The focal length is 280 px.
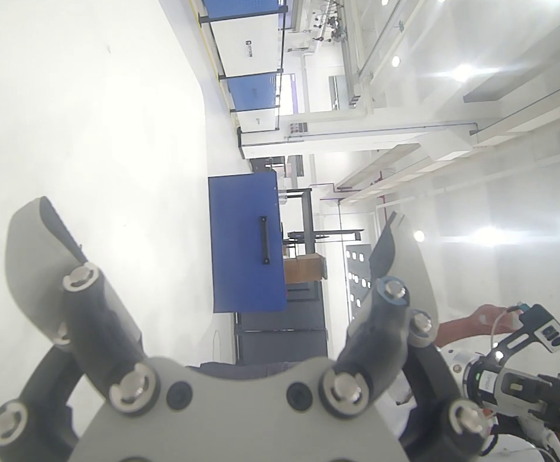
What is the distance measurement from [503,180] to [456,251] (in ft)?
5.623

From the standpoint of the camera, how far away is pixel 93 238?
0.228m

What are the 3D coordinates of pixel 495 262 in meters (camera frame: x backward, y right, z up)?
(-5.876, 4.118, -0.594)

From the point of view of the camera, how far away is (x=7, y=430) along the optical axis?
0.058 m

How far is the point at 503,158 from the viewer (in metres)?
6.126

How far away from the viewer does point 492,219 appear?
6.067 metres

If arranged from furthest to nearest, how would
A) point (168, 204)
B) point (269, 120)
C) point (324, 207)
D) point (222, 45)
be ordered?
point (324, 207) → point (269, 120) → point (222, 45) → point (168, 204)

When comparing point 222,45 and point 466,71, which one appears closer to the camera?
point 222,45

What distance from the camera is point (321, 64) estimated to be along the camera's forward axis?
674.9 cm

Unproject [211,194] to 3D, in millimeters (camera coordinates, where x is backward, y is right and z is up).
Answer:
(-832, -205, 109)

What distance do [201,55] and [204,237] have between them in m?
3.899

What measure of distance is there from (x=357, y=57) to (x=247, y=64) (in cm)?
326.2

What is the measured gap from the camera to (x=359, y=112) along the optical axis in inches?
263.98

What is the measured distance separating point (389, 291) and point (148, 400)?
69mm

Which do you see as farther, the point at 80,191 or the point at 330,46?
the point at 330,46

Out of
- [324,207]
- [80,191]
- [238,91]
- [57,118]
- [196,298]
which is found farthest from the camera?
[324,207]

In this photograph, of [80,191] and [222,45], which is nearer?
[80,191]

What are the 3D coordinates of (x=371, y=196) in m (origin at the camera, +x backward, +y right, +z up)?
(-8.726, 2.705, 1.047)

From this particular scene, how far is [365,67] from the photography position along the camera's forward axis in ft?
20.904

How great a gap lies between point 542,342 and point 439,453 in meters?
0.461

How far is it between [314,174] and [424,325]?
8.544 meters

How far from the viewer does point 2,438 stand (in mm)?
56

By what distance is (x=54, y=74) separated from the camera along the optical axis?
176 millimetres
